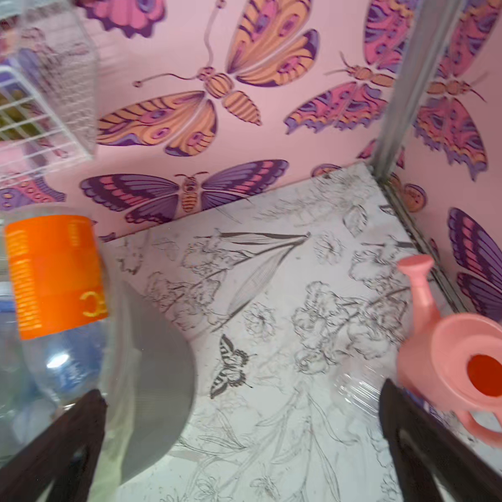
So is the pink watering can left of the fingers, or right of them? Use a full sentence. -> Relative to the gripper, the pink watering can is on the right.
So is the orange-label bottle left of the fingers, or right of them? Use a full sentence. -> Relative to the gripper, the orange-label bottle is on the left.
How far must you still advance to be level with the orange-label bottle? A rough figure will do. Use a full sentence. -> Measured along the approach axis, the fingertips are short of the orange-label bottle by 11 cm.
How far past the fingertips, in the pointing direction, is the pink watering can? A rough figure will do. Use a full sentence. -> In the gripper's forward direction, the gap from the tips to the pink watering can measures 16 cm.
